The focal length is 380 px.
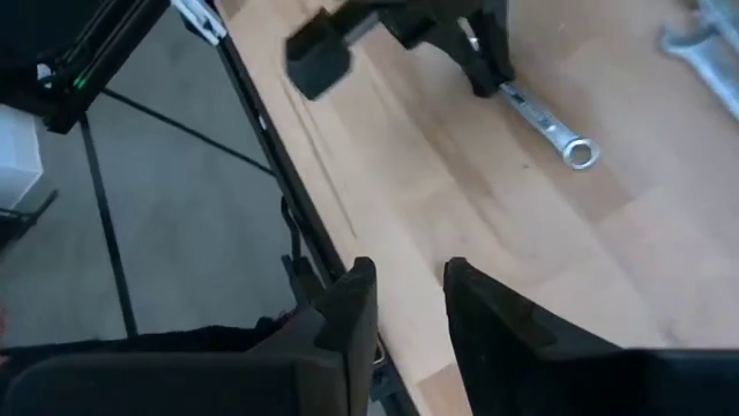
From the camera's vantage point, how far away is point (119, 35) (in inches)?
17.07

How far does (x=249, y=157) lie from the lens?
1.390 metres

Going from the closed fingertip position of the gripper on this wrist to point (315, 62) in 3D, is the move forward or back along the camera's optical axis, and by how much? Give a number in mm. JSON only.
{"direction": "forward", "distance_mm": 81}

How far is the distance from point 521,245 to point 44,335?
2.490 m

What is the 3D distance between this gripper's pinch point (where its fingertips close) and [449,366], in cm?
13.9

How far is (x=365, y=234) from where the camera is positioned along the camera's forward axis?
0.262 m

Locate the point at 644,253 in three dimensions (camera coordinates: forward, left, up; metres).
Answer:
(0.187, -0.136, -0.022)

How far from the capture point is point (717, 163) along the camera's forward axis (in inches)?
7.07

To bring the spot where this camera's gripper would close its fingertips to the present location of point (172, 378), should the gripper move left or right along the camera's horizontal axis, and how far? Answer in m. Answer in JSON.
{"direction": "left", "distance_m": 0.030}

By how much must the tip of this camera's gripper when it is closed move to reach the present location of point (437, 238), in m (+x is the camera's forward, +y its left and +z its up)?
(0.129, -0.028, 0.000)

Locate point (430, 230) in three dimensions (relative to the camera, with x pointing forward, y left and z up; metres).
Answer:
(0.241, -0.035, -0.013)

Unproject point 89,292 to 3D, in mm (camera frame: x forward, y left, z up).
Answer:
(1745, 1353, -392)

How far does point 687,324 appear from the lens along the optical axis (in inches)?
6.90

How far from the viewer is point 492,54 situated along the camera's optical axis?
0.220 m

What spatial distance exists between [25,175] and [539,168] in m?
2.844

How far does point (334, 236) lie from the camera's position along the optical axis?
0.273m

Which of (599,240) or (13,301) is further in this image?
(13,301)

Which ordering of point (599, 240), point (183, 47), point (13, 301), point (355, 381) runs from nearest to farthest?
point (355, 381)
point (599, 240)
point (183, 47)
point (13, 301)

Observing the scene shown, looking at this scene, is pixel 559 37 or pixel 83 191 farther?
pixel 83 191

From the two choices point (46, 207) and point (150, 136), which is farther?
point (46, 207)

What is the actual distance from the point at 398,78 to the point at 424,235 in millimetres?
116

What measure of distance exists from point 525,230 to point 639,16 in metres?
0.133

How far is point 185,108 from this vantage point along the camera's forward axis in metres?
1.630

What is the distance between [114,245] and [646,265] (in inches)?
80.52

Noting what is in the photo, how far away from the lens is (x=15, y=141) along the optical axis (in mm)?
2157

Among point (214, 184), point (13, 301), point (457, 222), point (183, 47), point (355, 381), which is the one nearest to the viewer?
point (355, 381)

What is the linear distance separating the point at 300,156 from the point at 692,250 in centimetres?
25.3
